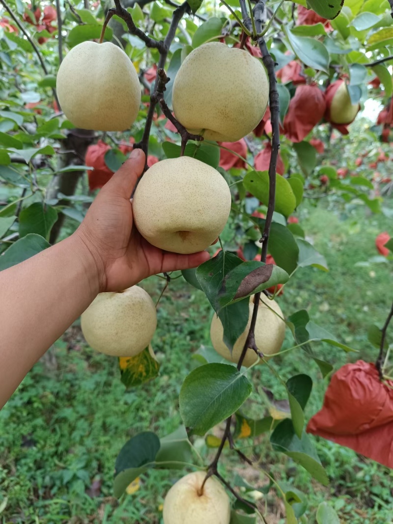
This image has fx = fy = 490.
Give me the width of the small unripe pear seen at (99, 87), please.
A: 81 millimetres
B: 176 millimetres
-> A: 81 millimetres
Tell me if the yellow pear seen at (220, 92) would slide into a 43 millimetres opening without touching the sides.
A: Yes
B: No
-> B: No
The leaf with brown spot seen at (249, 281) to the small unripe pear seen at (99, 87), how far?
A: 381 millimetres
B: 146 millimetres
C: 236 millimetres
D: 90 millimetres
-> C: 236 millimetres
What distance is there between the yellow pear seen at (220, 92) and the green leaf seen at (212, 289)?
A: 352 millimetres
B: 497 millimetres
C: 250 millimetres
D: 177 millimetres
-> D: 177 millimetres
